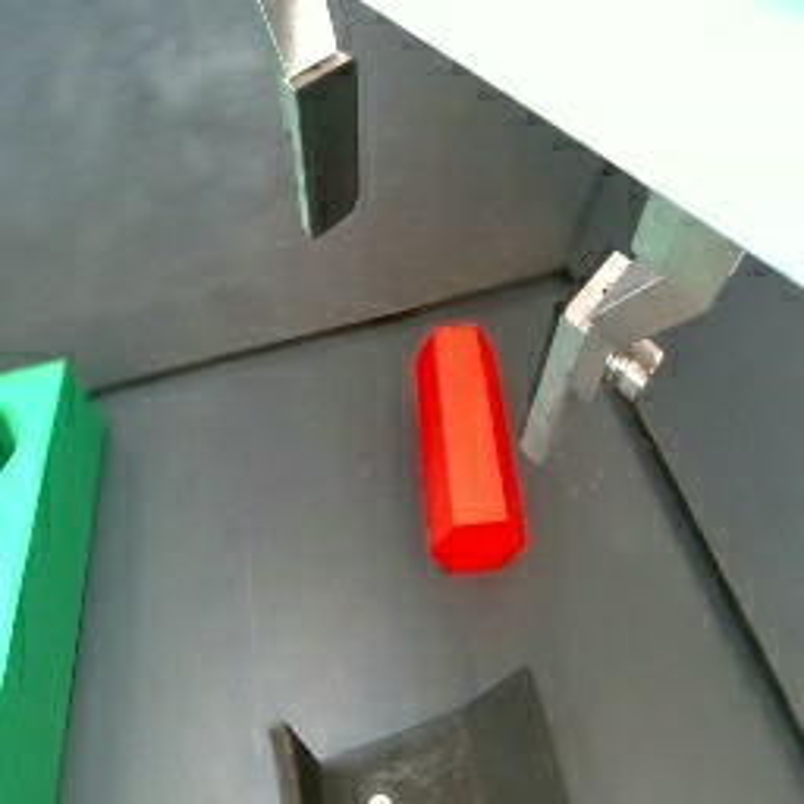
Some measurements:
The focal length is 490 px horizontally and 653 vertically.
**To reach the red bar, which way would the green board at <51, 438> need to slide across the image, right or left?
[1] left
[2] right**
2

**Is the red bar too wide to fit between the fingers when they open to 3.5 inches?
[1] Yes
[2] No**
2

